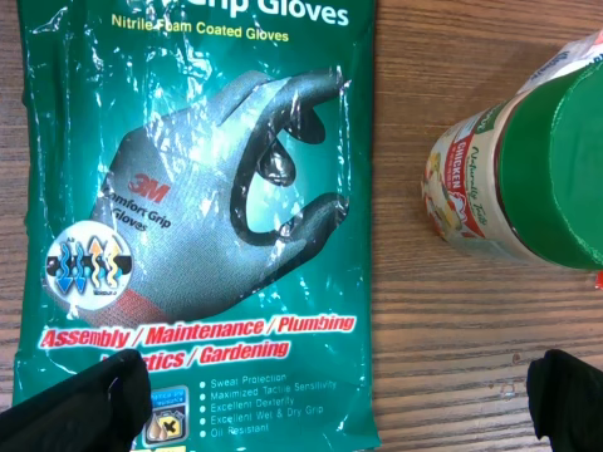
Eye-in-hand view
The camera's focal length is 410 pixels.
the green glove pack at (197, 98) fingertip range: 11.6 centimetres.
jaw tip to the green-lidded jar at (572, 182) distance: 8.4 centimetres.
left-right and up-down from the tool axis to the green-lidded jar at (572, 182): Right: 6.6 centimetres and up: 3.2 centimetres.
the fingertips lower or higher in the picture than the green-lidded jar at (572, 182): Lower.
